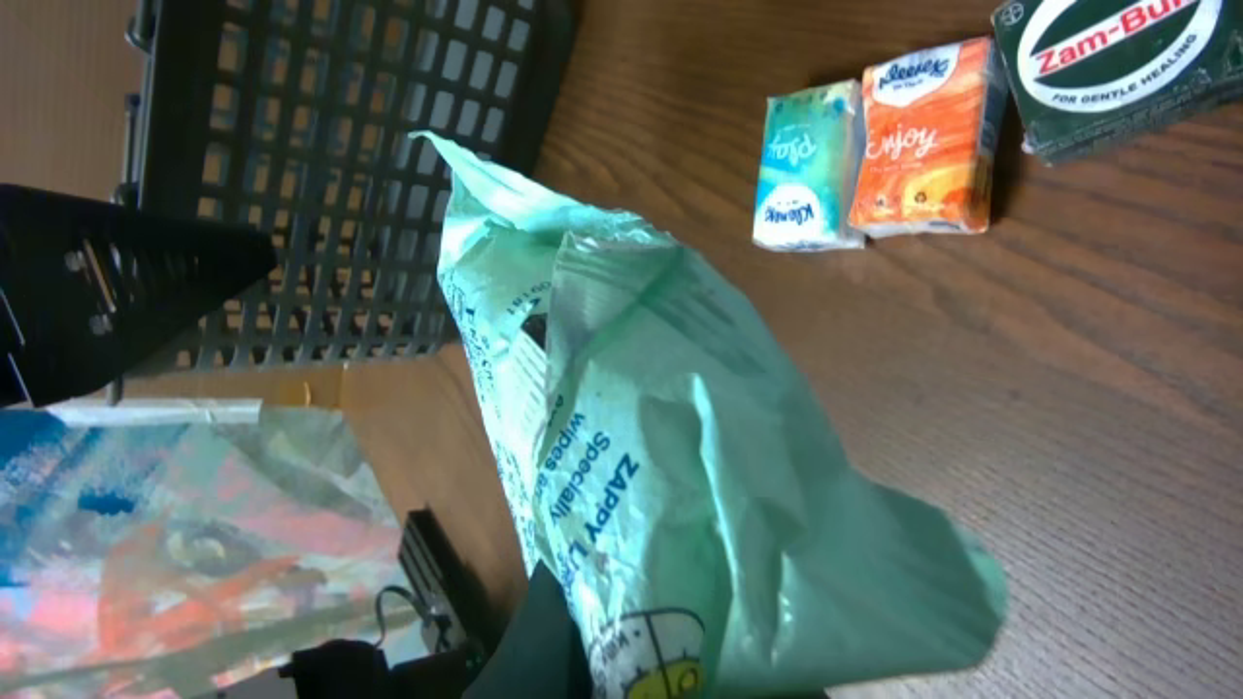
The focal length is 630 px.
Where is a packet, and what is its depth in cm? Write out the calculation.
Location: (935, 94)
Edge pixels: (920, 232), (938, 47)
Span in the image = √((938 − 920)² + (232 − 47)²) = 186 px
Actual span ≈ 7.4 cm
Distance from the camera = focal length × actual span / span in the image = 630 × 7.4 / 186 = 25.1 cm
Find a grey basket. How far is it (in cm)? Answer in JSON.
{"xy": [296, 84], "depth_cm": 39.9}
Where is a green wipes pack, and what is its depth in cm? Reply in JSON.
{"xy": [766, 579], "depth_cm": 6.7}
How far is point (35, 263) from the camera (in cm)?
18.8
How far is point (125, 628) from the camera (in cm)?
92.7
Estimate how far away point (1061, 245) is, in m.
0.239
